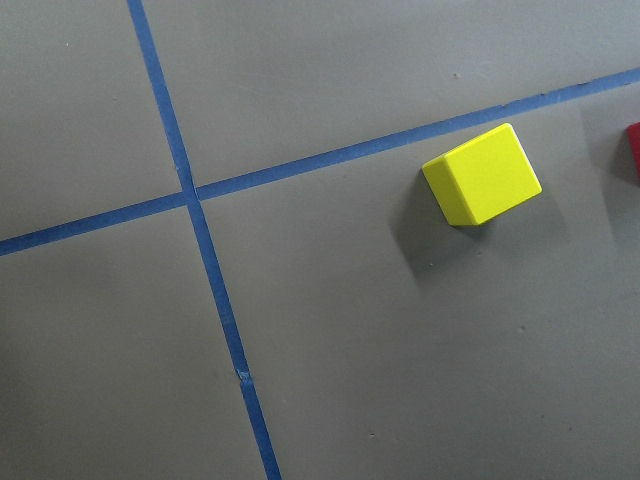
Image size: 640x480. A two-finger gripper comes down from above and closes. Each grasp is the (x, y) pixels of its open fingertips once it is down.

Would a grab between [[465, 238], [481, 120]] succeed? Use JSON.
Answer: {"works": true}

